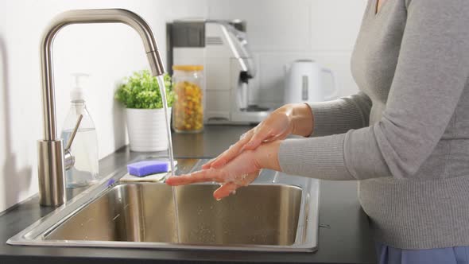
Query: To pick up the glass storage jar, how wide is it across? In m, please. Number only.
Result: 0.08
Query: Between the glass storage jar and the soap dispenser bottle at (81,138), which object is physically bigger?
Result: soap dispenser bottle
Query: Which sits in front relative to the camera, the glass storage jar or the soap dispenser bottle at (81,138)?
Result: soap dispenser bottle
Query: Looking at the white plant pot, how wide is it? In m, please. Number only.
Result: 0.11
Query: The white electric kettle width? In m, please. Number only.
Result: 0.17
